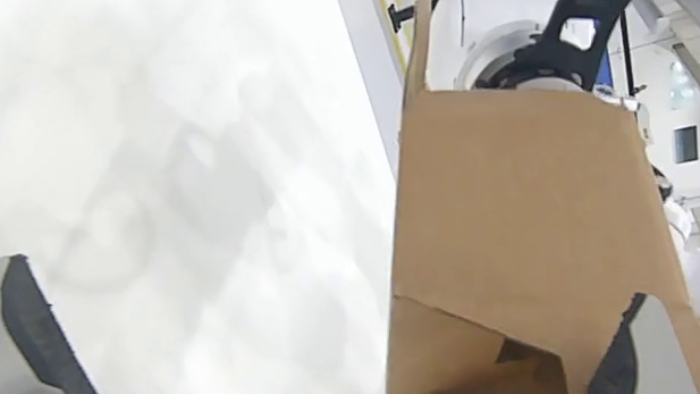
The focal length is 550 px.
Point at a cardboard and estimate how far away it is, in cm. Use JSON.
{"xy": [532, 220], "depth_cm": 15.7}
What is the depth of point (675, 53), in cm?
589.8
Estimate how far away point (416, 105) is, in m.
0.19
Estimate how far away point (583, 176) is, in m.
0.17
